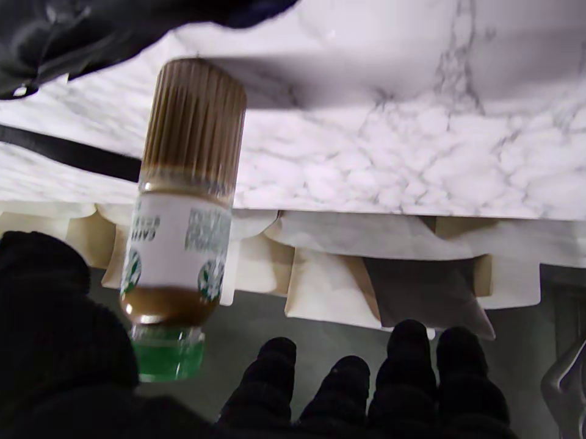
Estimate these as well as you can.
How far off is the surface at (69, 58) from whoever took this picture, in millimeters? 126 millimeters.
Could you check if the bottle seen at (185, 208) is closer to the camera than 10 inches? Yes.
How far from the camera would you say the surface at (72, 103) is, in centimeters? 25.8 centimeters.
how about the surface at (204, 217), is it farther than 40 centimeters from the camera No.
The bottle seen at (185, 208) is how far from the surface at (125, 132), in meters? 0.164 meters.
